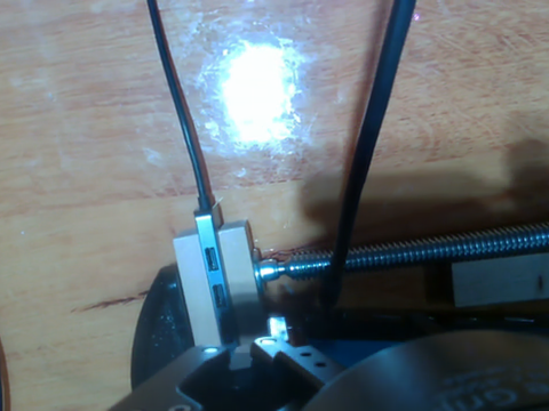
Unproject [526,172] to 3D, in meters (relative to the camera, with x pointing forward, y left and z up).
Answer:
(0.286, -0.136, 0.018)

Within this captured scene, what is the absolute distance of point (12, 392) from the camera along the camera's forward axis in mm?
304

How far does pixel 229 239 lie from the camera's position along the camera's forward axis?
10.46 inches

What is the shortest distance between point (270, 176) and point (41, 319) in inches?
6.19

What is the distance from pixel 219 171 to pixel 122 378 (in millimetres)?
135

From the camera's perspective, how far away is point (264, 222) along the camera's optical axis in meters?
0.290

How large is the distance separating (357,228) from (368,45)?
0.099 m

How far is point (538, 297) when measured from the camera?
280 mm

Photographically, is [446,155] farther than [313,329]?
Yes

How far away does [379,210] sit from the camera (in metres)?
0.289

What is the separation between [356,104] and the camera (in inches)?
11.04

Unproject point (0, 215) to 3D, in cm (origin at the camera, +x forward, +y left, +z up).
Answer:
(28.9, 15.5, -0.6)

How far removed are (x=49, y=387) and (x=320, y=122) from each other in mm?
221

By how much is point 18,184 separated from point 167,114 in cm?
9.3

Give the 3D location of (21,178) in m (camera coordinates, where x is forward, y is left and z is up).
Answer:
(0.287, 0.142, 0.015)

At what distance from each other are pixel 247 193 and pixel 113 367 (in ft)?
0.426

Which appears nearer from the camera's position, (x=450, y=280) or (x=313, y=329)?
(x=313, y=329)

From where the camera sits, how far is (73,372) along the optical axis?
0.302 metres

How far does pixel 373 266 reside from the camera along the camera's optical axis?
276 mm

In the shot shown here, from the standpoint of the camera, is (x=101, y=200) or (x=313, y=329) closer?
(x=313, y=329)

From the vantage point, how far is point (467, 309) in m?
0.292
